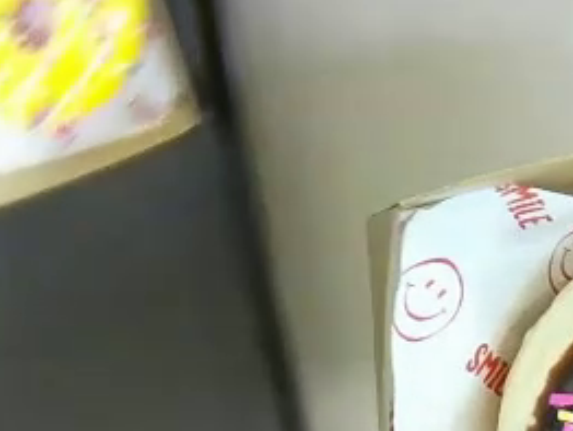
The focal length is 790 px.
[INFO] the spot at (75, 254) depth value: 37.1 cm
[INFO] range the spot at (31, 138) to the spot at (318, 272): 14.5 cm
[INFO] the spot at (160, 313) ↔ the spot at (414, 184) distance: 13.5 cm
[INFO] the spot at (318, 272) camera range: 37.0 cm
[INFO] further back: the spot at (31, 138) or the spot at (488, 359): the spot at (31, 138)
